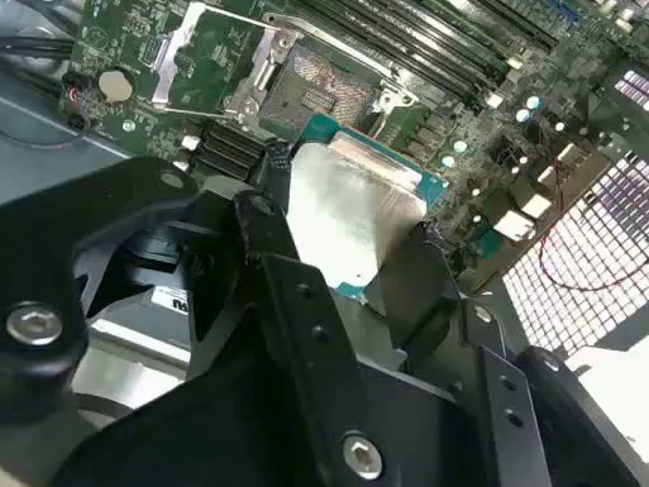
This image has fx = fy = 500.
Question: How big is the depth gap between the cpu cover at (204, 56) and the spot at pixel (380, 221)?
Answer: 14.5 centimetres

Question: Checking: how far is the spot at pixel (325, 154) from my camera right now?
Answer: 14.2 centimetres

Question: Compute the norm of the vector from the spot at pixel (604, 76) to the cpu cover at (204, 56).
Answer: 23.9 centimetres

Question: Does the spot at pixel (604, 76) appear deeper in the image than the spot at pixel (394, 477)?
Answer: yes

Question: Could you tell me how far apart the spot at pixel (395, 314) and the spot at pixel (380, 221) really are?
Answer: 2.9 centimetres

